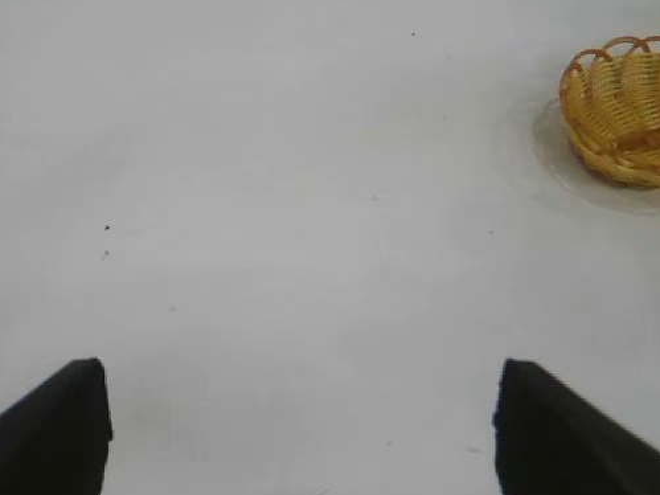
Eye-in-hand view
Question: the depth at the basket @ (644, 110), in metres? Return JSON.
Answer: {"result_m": 0.47}

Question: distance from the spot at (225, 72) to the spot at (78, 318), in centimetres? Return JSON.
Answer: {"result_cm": 23}

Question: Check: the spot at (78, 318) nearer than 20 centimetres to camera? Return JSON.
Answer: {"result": false}

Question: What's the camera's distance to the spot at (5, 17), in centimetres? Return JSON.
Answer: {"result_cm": 54}

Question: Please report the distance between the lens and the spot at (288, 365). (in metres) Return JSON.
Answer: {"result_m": 0.38}

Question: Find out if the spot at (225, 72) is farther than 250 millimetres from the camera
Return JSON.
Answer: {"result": true}

